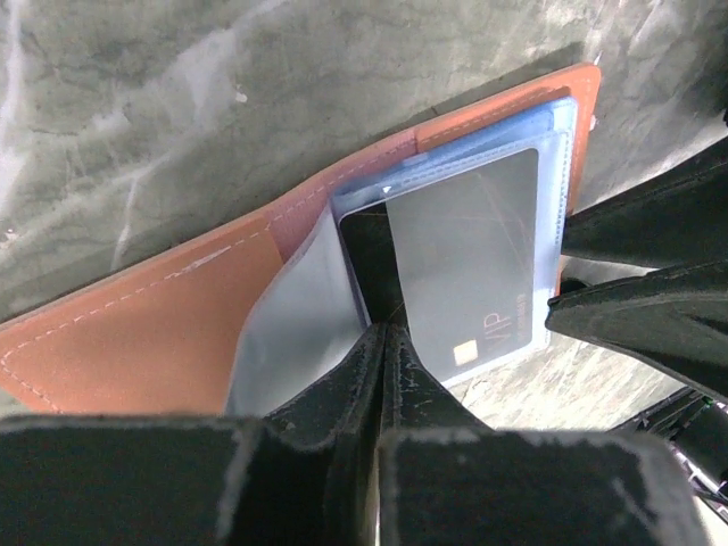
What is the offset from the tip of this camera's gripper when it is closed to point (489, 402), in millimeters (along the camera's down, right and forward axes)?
(45, 55, 87)

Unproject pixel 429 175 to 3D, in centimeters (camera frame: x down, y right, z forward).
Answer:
(-2.4, 1.7, 12.2)

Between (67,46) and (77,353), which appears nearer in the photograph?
(67,46)

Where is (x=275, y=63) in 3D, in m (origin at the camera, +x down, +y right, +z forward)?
(-0.041, -0.017, 0.098)

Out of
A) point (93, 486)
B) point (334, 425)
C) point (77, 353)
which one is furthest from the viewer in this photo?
point (77, 353)

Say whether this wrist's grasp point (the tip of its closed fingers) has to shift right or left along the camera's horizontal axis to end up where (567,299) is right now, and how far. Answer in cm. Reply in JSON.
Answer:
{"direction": "right", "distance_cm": 5.4}

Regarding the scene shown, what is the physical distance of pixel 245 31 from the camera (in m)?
0.092

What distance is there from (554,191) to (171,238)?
0.338ft

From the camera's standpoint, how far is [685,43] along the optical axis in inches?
6.18

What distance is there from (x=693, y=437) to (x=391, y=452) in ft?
1.833

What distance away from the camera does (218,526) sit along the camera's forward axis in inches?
1.22

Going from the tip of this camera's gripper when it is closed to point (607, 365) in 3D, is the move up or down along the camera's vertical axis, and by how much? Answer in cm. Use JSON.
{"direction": "down", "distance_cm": 4.0}

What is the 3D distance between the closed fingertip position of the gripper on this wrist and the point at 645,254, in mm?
92

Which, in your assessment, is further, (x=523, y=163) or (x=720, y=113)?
(x=720, y=113)

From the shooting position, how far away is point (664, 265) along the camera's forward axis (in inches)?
6.30

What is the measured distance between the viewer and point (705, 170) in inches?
5.19

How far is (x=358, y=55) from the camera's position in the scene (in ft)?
0.344

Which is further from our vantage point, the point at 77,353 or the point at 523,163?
the point at 523,163

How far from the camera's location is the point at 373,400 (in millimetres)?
90

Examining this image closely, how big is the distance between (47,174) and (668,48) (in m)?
0.178

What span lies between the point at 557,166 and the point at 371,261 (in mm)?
60

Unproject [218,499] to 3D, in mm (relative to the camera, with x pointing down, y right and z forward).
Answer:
(14, -9, 32)

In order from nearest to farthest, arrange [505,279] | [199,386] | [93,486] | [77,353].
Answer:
[93,486] → [77,353] → [199,386] → [505,279]

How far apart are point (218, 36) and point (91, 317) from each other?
0.062 m

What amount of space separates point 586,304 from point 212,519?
0.422ft

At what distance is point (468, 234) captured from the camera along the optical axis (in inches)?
5.38

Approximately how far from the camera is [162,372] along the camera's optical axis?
12.2cm
